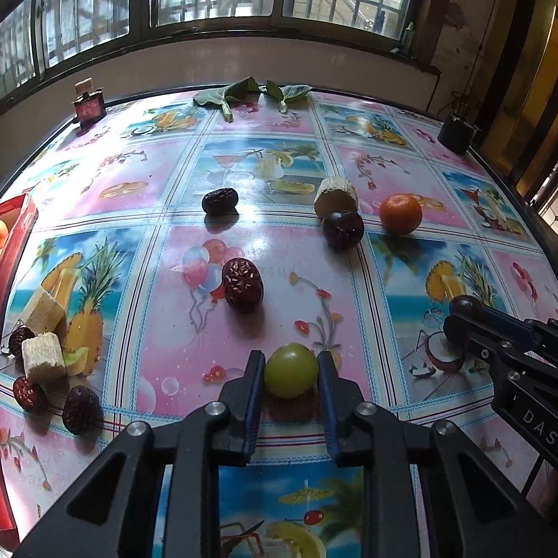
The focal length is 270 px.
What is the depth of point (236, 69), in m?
0.800
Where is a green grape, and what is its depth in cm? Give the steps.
Pixel: (292, 365)
Edges: (275, 350), (304, 392)
Apparent size = √((304 − 275)² + (392 − 350)²) = 51 px
Real size ≈ 2.3 cm
Depth = focal length × real size ÷ apparent size = 270 × 2.3 ÷ 51 = 12.2 cm
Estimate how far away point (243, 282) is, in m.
0.135
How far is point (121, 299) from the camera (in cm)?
14.0
